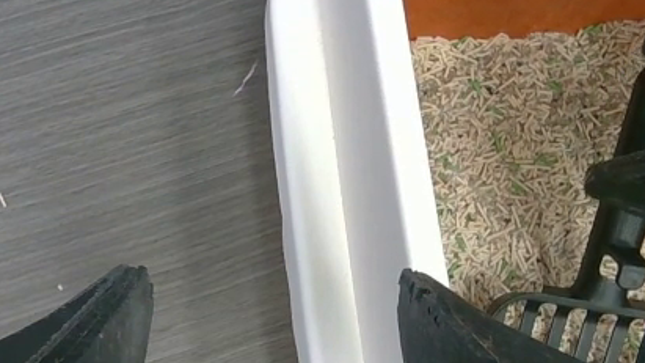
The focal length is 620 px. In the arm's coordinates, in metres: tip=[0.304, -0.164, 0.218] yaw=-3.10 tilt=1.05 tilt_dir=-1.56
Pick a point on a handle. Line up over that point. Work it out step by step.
Handle: at (619, 230)
Spot straight below the gripper: (259, 301)
Offset right in the image: about 0.161 m
Offset up in the image: about 0.029 m
Image right, in the arm's axes = (cos(yaw), sin(yaw)) = (cos(-3.10), sin(-3.10)) = (-0.999, -0.042)
Image up, in the arm's axes = (-sin(yaw), cos(yaw)) = (0.042, -0.999)
Move = offset right * image right + offset up * image up = 0.161 * (-0.999, -0.042) + 0.029 * (0.042, -0.999) = (-0.160, -0.036) m
Goal = tip + move = (0.304, -0.164) + (-0.160, -0.036) = (0.144, -0.200) m
Distance to move = sqrt((-0.160)^2 + (-0.036)^2) = 0.164 m
Lined up before the move (within 0.02 m)? 0.164 >= 0.02, so no
